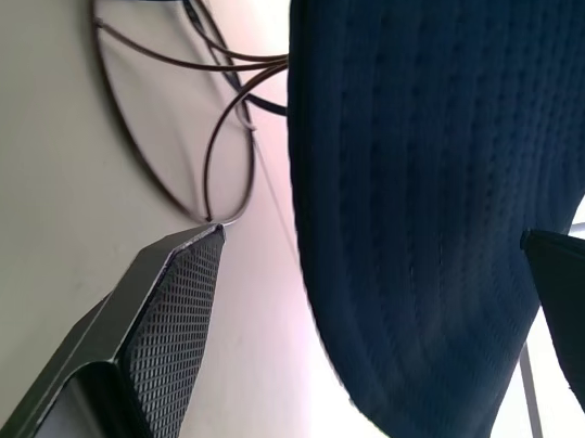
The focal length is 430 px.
| the point at (472, 178) camera range | 4.4 inches |
| the point at (166, 278) depth from viewpoint | 2.8 inches |
| the point at (141, 259) distance to camera | 3.0 inches |
| farthest of the point at (470, 208) and the point at (155, 332) | the point at (470, 208) |
| depth reading for the point at (86, 406) | 2.3 inches |
